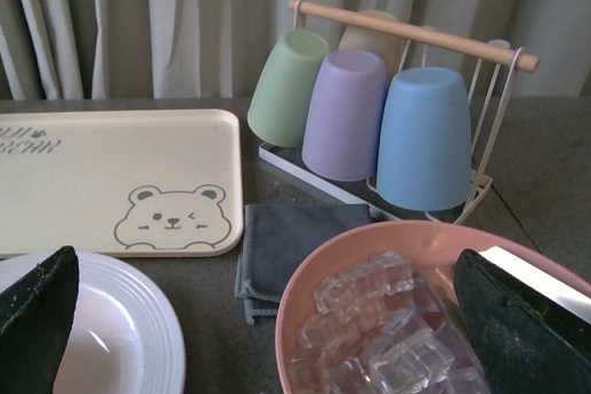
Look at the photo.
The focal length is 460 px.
Prompt: What horizontal-and-vertical displacement aligns the gripper with the plate at pixel (121, 374) (centimetres)?
Response: 8.4 left, 21.8 down

Prompt: Is the separation between the cup rack at pixel (494, 51) and the tool tip below 20 cm? Write 1 for yes and 0 for no.
Response: 0

Prompt: Work out how far the plate at pixel (121, 374) is from the camera's viewpoint. Give it in centimetres. Leave out the unit.
Response: 31.5

